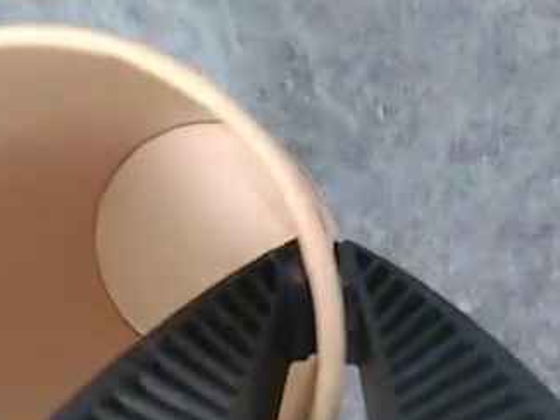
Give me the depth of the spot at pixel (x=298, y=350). around 12.2 centimeters
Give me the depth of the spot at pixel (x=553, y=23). around 22.9 centimeters
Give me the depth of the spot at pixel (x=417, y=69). around 23.1 centimeters
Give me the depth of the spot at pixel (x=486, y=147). around 23.6 centimeters
